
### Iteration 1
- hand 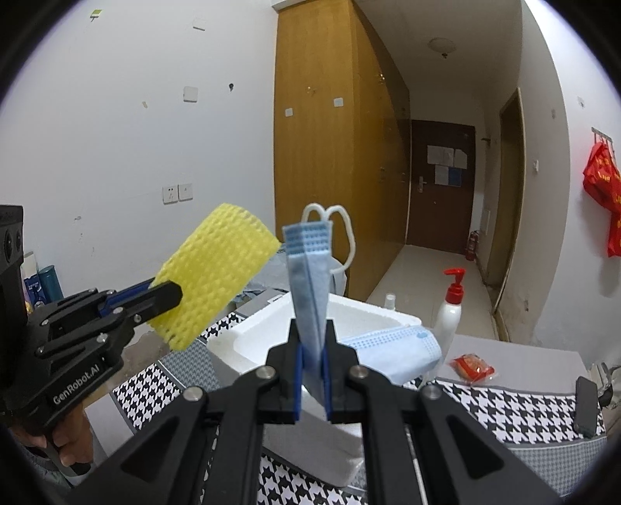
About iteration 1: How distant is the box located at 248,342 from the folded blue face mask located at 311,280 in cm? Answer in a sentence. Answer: The Euclidean distance from the folded blue face mask located at 311,280 to the box located at 248,342 measures 18.8 centimeters.
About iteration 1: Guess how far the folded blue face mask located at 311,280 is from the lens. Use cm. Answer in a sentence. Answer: The camera is separated from the folded blue face mask located at 311,280 by 9.6 centimeters.

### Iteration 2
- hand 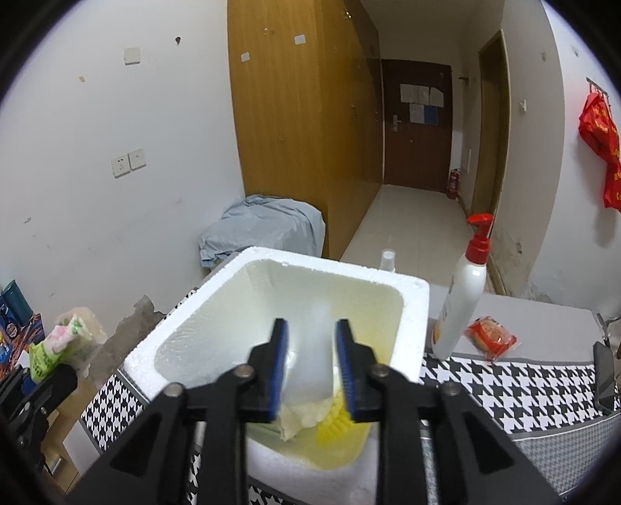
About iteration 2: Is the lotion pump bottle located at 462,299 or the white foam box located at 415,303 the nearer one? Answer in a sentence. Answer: Checking the lotion pump bottle located at 462,299 against the white foam box located at 415,303, the one with less depth is the white foam box.
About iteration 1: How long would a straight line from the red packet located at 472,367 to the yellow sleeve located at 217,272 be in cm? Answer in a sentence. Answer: The estimated distance from the yellow sleeve located at 217,272 to the red packet located at 472,367 is 43.6 centimeters.
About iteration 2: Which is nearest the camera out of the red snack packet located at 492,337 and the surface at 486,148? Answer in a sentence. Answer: When the red snack packet located at 492,337 and the surface at 486,148 are compared by distance to the camera, the closer is the red snack packet located at 492,337.
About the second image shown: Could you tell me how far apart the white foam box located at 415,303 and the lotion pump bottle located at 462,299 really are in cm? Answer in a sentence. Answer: Measured point to point, the white foam box located at 415,303 and the lotion pump bottle located at 462,299 are 11.3 centimeters apart.
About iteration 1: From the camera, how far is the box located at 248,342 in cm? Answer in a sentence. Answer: The box located at 248,342 lies at roughly 25.1 centimeters from the camera.
